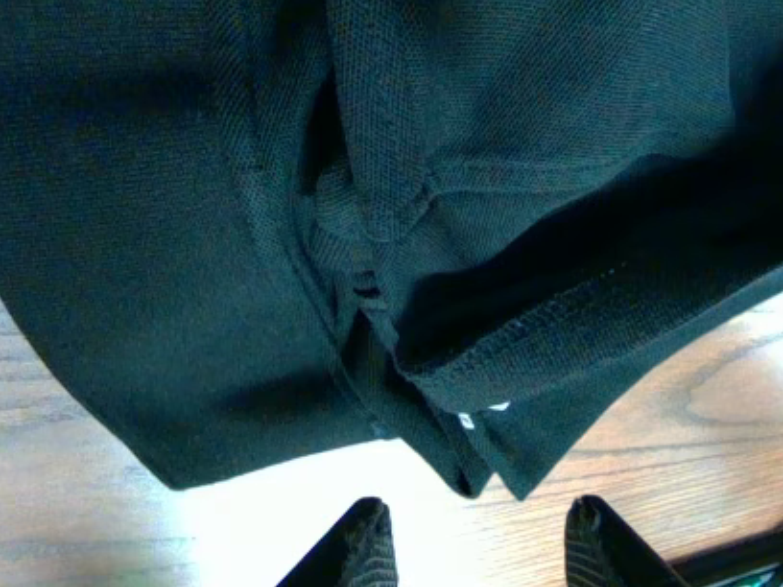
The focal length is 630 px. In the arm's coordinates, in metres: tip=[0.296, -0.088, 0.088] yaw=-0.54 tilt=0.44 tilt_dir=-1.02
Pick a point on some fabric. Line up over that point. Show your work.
Fabric: pixel (367, 198)
Where the gripper would land: (357, 269)
Gap right in the image ≈ 0.003 m
Gap up in the image ≈ 0.020 m
Image right, in the arm's axes = (cos(yaw), sin(yaw)) = (cos(-0.54), sin(-0.54)) = (0.858, -0.514)
Image up, in the arm's axes = (-sin(yaw), cos(yaw)) = (0.514, 0.858)
Move = gap right × image right + gap up × image up = 0.003 × (0.858, -0.514) + 0.020 × (0.514, 0.858) = (0.013, 0.016) m
Target = tip + move = (0.296, -0.088) + (0.013, 0.016) = (0.309, -0.072) m
Distance to move = √(0.013² + 0.016²) = 0.021 m
Already lined up (within 0.02 m)? 0.021 ≥ 0.02, so no
